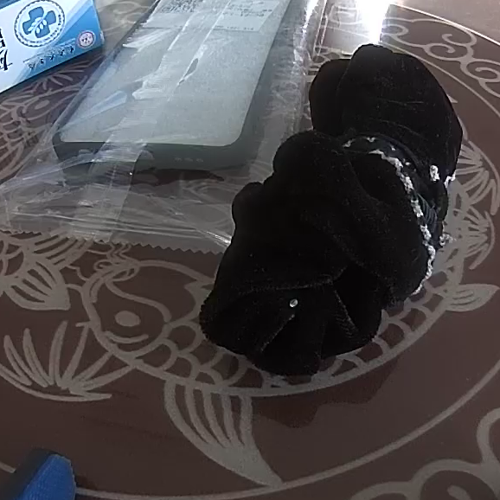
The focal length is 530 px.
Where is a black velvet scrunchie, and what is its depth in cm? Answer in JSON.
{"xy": [339, 237], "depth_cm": 9.3}
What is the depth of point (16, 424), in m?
0.127
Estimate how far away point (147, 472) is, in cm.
12.0
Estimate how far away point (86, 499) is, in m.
0.116
